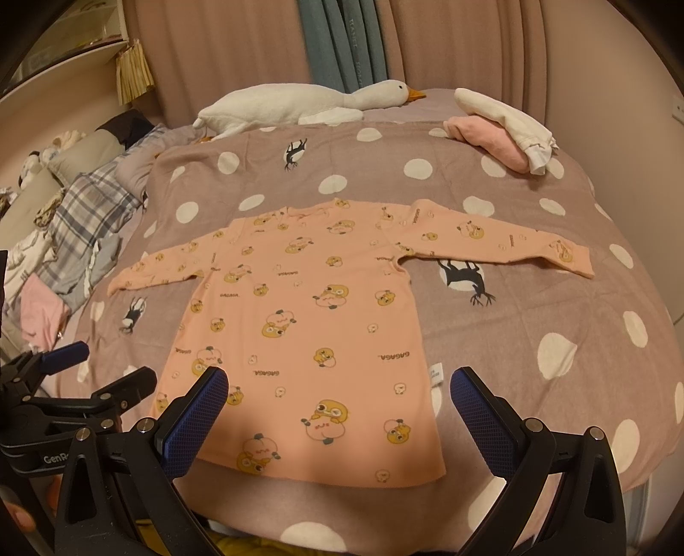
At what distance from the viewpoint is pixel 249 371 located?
0.292 meters

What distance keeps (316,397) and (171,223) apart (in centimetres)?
59.4

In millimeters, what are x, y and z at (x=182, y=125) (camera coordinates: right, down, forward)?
(-1000, -1054, 1189)

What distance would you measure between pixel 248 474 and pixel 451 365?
0.241m

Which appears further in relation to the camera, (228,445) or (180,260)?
(180,260)

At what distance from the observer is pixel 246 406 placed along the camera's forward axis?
10.29 inches

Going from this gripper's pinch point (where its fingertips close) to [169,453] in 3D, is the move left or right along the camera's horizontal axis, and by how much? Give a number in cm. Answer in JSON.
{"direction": "left", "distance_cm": 5.4}

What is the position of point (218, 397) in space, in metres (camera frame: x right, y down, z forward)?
(-0.052, 0.045, 0.097)

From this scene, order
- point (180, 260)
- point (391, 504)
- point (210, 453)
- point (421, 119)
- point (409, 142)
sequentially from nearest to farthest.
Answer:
point (391, 504)
point (210, 453)
point (180, 260)
point (409, 142)
point (421, 119)

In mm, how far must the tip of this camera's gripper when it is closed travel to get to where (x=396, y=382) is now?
150

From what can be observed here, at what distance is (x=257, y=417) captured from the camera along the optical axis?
252 mm

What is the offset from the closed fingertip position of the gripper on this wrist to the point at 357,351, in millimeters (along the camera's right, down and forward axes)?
(17, 28, 160)

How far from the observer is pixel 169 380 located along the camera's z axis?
0.960 feet

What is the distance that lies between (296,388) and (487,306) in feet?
0.813

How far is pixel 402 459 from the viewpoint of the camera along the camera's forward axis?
204 millimetres

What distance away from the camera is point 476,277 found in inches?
12.97

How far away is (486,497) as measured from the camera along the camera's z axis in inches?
6.22

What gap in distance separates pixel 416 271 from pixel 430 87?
1.205 metres

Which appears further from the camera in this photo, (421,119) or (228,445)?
(421,119)

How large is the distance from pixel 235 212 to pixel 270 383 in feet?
1.442

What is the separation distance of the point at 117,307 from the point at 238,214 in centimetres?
35.4

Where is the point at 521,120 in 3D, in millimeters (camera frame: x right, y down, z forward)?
(397, -379, 386)

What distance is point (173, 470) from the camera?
0.056m

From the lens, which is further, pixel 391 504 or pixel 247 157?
pixel 247 157

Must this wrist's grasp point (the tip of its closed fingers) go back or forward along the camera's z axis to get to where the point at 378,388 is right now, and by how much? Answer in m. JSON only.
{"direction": "forward", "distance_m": 0.128}

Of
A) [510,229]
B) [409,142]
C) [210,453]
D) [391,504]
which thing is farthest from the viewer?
[409,142]

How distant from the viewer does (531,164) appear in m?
0.406
